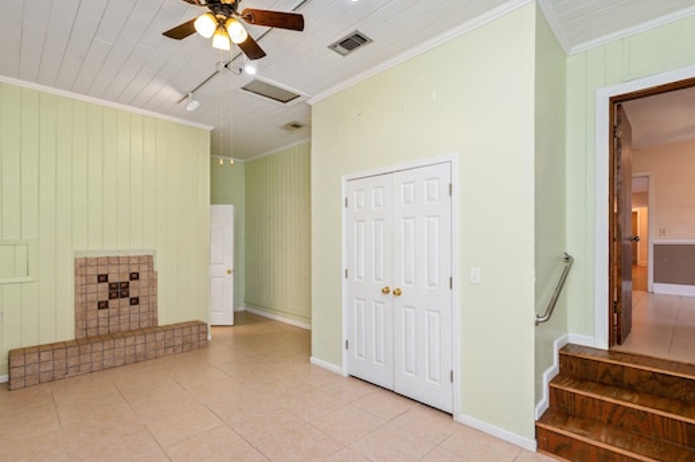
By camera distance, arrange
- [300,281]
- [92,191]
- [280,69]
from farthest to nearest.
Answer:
[300,281] → [92,191] → [280,69]

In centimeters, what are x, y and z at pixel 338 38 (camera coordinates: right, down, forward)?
(-7, -161, 305)

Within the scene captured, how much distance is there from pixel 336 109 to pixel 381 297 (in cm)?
212

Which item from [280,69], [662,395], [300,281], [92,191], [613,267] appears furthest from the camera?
[300,281]

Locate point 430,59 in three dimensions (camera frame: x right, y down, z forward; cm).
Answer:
(72, -146, 307)

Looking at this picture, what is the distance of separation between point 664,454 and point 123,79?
5533 mm

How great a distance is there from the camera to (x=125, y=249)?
4624 mm

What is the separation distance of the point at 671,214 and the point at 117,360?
885 cm

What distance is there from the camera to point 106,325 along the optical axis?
441 cm

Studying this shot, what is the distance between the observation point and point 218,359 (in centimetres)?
436

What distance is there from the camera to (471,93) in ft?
9.13

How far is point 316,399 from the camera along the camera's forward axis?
3.19m

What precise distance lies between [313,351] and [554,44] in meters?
3.83

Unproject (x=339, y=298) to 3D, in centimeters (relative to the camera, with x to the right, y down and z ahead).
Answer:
(-8, 76, 387)

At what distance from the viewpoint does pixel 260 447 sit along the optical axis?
2.45m

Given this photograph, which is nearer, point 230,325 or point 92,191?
point 92,191

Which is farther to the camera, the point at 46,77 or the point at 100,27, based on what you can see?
the point at 46,77

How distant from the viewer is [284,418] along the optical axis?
2852mm

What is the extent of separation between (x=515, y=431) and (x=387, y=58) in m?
3.29

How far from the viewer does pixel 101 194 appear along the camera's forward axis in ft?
14.7

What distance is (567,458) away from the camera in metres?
2.19

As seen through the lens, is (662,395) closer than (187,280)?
Yes

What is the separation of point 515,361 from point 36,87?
17.9 feet
